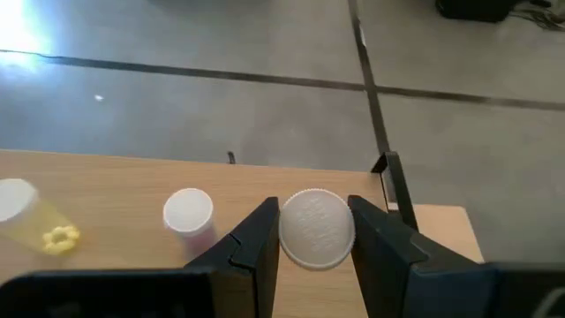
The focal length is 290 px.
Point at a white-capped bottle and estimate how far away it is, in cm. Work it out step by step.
Pixel: (316, 228)
Edge pixels: (317, 188), (317, 269)
Size in pixels = 269 - 188 = 81 px
Physical size ≈ 2.6 cm
Distance from the camera = focal length × physical size / size in pixels = 290 × 2.6 / 81 = 9.3 cm
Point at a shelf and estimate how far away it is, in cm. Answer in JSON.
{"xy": [115, 185], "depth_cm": 22.5}
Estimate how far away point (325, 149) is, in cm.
156.8
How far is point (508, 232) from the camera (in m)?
1.353
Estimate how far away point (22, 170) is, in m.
0.224
